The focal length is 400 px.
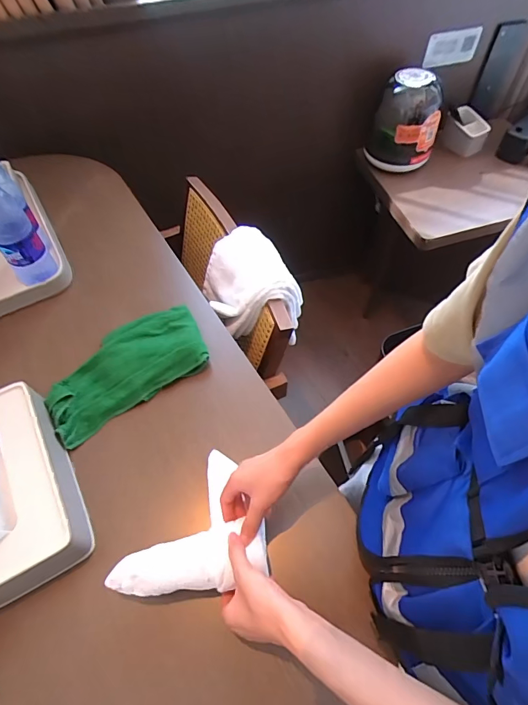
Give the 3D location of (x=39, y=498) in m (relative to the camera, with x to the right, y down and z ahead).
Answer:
(-0.277, 0.180, 0.495)

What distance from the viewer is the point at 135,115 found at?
1.142 m

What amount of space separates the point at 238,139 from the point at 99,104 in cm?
44.2

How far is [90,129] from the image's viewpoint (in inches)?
43.95

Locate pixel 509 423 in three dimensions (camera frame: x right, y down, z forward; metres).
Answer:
(0.127, 0.037, 0.208)

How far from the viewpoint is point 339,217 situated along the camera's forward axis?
1.620 metres

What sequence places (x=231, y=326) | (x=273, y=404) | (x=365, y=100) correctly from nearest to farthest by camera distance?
1. (x=273, y=404)
2. (x=231, y=326)
3. (x=365, y=100)

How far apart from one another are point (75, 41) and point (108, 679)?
3.782 feet

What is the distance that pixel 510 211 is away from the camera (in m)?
1.144

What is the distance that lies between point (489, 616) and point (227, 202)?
58.99 inches

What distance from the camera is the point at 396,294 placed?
1.728m

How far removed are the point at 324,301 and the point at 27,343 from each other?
1195mm

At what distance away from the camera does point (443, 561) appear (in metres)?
0.321

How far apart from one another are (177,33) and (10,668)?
1.195 meters

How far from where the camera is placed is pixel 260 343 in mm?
754

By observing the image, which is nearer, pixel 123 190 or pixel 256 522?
pixel 256 522

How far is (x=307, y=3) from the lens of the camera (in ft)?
3.132

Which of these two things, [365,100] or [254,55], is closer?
[254,55]

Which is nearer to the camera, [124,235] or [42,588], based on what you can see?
[42,588]

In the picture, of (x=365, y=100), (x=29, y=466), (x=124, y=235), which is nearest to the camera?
(x=29, y=466)

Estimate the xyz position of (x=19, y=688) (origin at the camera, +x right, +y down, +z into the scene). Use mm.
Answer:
(-260, 357, 426)

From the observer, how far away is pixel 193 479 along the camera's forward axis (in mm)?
575

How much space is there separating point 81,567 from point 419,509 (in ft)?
1.356
